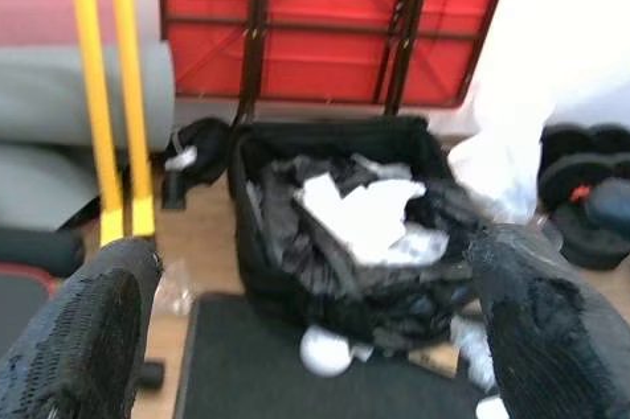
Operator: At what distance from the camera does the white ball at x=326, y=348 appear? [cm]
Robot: Looks like 104.3cm.
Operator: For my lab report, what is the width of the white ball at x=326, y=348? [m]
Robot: About 0.102m across.
